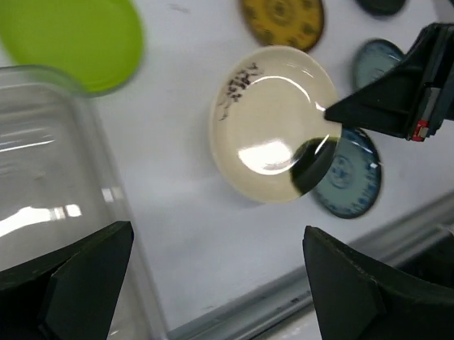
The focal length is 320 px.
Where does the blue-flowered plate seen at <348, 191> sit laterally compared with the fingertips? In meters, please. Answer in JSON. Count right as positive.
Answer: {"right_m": 0.192}
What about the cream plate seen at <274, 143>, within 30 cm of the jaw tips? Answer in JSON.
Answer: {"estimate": true}
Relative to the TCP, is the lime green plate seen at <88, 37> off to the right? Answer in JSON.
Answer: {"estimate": false}
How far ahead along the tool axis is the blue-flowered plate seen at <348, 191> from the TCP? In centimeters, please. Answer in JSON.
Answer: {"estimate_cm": 24.2}
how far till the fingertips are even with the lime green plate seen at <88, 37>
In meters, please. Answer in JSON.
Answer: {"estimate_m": 0.283}
